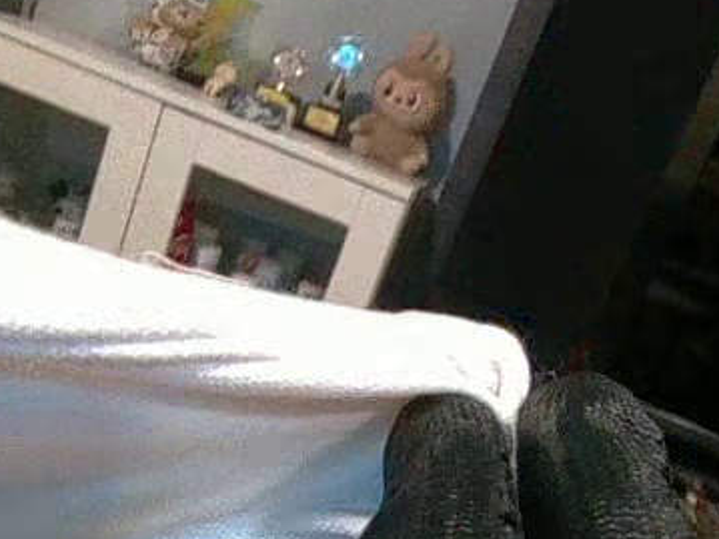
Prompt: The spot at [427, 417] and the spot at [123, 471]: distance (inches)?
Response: 1.5

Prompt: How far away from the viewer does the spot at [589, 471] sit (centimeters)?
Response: 7.0

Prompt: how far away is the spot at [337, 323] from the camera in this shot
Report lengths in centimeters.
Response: 9.4

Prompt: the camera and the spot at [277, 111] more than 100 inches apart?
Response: no

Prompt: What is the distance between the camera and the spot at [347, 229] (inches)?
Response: 48.0

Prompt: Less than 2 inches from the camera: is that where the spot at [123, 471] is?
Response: no

